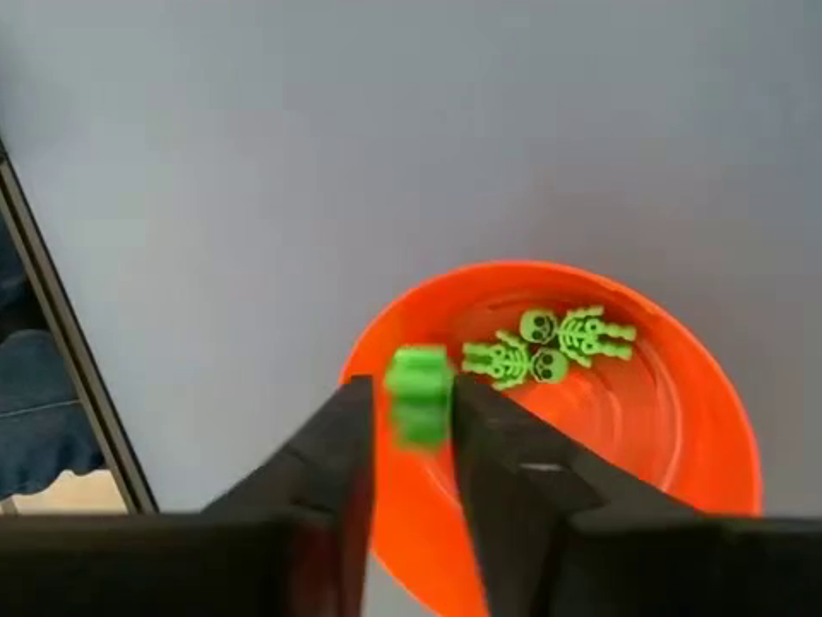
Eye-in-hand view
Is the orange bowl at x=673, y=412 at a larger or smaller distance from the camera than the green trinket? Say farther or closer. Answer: farther
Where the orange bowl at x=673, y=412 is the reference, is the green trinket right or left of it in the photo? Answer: left
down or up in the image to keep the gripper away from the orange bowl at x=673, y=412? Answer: up
